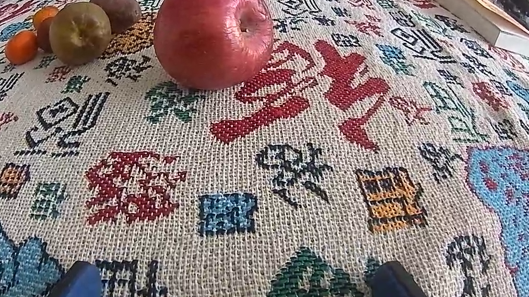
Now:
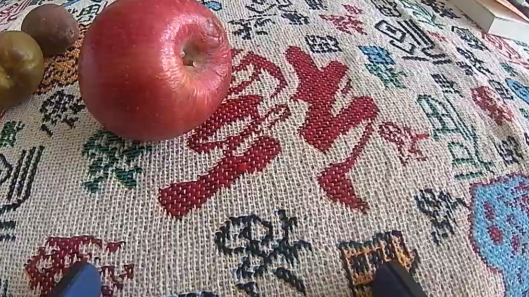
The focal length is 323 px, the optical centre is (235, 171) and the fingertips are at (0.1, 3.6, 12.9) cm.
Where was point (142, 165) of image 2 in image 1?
[197, 107]
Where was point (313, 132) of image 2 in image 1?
[335, 97]
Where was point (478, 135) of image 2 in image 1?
[475, 115]
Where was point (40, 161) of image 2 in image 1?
[106, 102]
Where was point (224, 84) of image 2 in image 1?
[267, 52]
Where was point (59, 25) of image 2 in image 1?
[127, 5]
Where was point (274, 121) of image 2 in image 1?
[304, 87]
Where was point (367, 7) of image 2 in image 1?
[386, 17]
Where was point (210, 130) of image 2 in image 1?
[253, 89]
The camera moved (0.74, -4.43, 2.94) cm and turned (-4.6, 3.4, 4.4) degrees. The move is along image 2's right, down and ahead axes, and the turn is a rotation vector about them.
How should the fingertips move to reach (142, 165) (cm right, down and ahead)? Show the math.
Same point in image 1: (197, 107)
Lens distortion: small
Without the rotation = (197, 107) rotated by (4.6, -3.4, -4.4) degrees = (171, 83)
Disparity in y = 83 - 165 = -82 px
Pixels from centre = 83 - 171 = -88 px
Depth = (focal length * move down - pixels from centre * move ahead) / disparity = (323 * (-4.43) - (-88) * 2.94) / (-82) = (-1430.89 - (-258.72)) / (-82) = -1172.17 / (-82) = 14.3 cm
Right of the camera = (x - centre x) * depth / focal length = (142 - 235) * 14.3 / 323 = -4.1 cm
Down from the camera = (y - centre y) * depth / focal length = (165 - 171) * 14.3 / 323 = -0.3 cm
Offset = (right, down, depth) - fingertips = (-4.1, -0.3, 14.3) - (0.1, 3.6, 12.9) = (-4.2, -3.9, 1.4) cm
Is that point where the fingertips would close? no
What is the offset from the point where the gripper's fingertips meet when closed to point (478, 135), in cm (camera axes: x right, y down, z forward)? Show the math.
Same point in image 1: (475, 115)
Lens distortion: too large to triangulate
Depth: about 15.5 cm
Right of the camera: about 14.9 cm
Down from the camera: about -2.2 cm
Offset = (right, down, depth) - fingertips = (14.9, -2.2, 15.5) - (0.1, 3.6, 12.9) = (14.8, -5.8, 2.6) cm
Is that point where the fingertips would close? no
